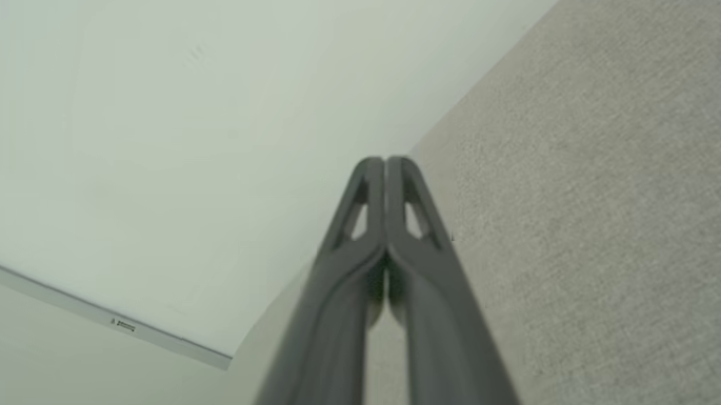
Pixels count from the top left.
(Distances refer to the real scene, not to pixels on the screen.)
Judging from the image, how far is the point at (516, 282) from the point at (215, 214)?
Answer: Looks like 679 mm.
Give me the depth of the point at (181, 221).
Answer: Roughly 894 mm from the viewpoint.
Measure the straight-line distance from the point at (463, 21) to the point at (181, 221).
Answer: Estimated: 581 mm.
